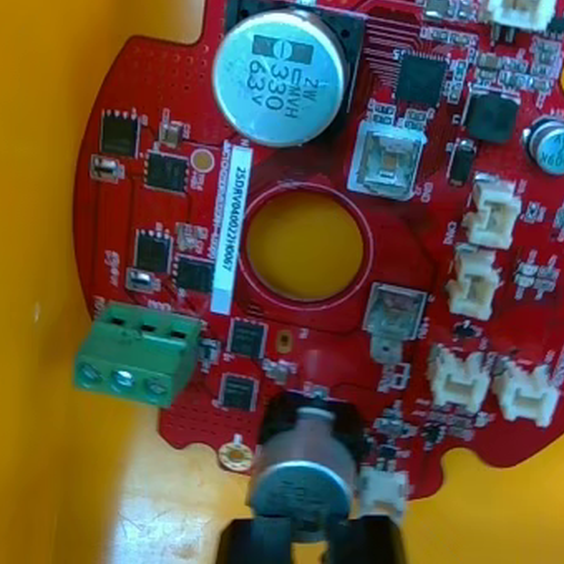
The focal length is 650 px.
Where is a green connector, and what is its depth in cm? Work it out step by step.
Pixel: (121, 350)
Edge pixels: (128, 399), (149, 308)
Apparent span = sqrt((149 - 128)**2 + (399 - 308)**2) = 93 px
Real span ~ 1.6 cm
Depth = focal length * real span / apparent span = 650 * 1.6 / 93 = 11.2 cm
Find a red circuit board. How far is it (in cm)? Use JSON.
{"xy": [561, 317], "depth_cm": 11.2}
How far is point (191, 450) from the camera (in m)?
0.118
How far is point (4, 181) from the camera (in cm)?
8.1
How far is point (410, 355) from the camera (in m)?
0.113
